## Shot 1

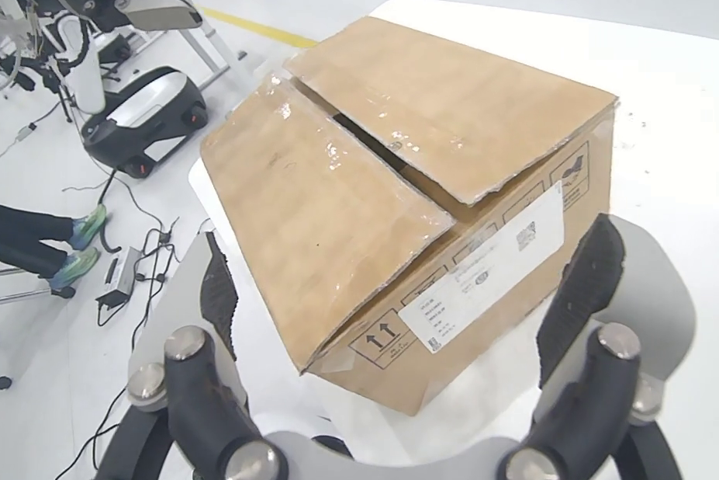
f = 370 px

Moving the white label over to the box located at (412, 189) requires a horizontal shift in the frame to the left.
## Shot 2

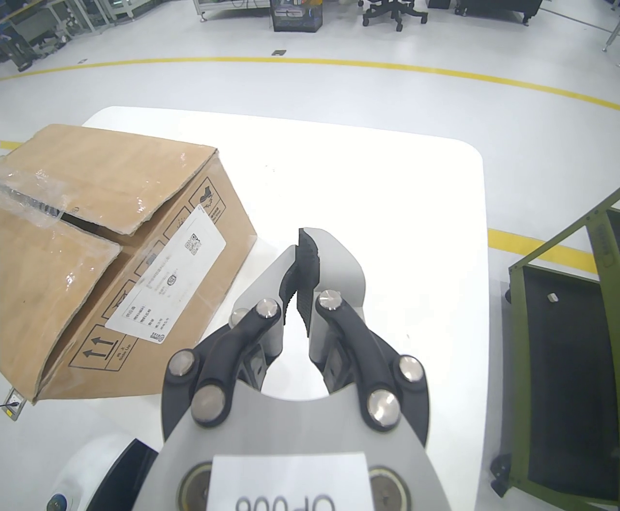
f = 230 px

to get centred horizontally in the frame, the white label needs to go right.
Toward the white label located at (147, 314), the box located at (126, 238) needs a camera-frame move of 0.2 inches to the right, 2.6 inches down and 0.7 inches forward.
